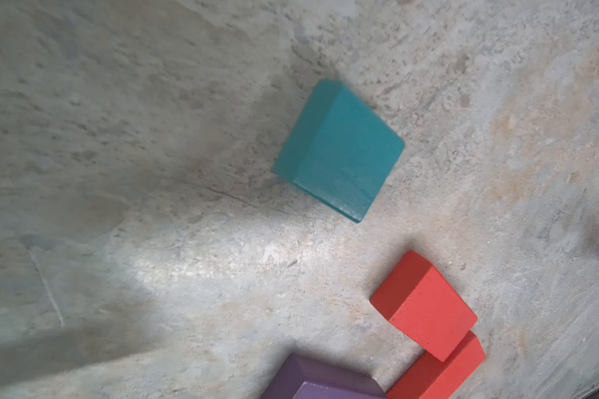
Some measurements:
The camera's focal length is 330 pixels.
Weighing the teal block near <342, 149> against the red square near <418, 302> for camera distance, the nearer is the teal block.
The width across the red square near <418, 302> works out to 1.1 inches.
